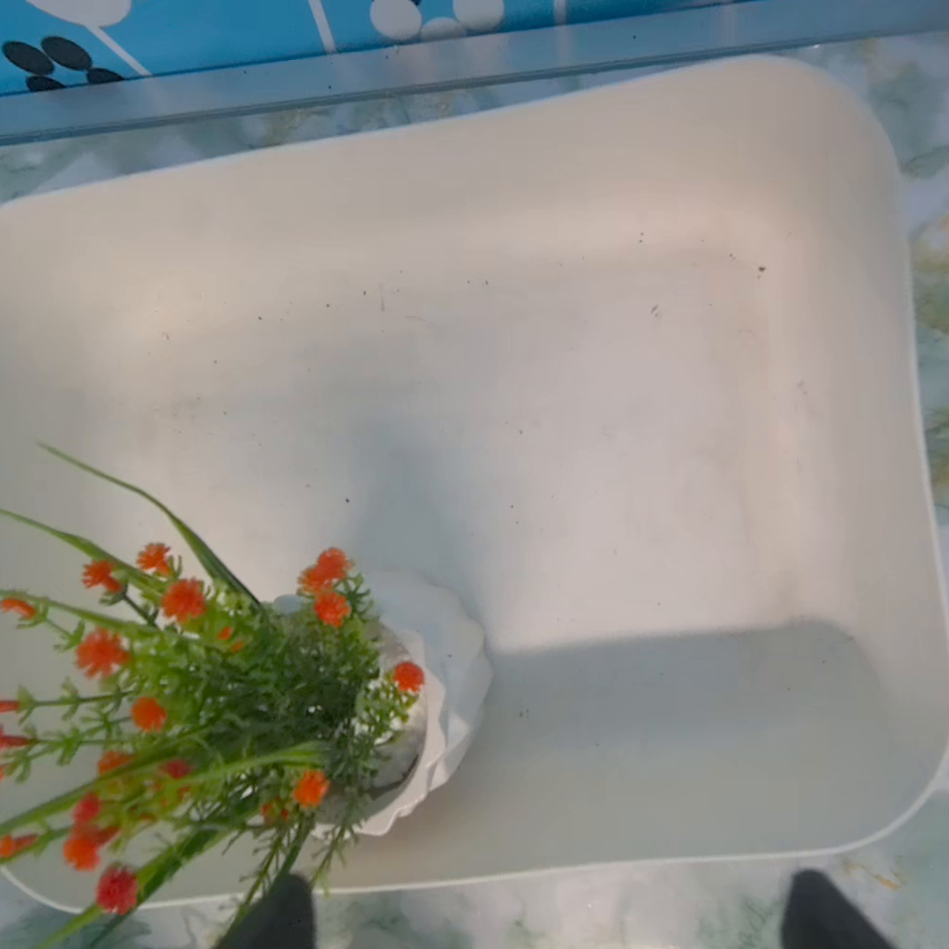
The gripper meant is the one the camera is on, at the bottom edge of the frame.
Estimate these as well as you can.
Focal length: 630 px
<question>By how much, and which way, is the shallow cream-white plastic storage box @ (570, 369) off to the side of the gripper?</question>
<answer>right by 1.5 cm</answer>
<question>For the hand to aim right at the shallow cream-white plastic storage box @ (570, 369), up or down according to its camera?</question>
<answer>up</answer>
<question>In the approach direction, what's the distance between the fingertips and the shallow cream-white plastic storage box @ (570, 369)?</question>
<answer>23.6 cm</answer>
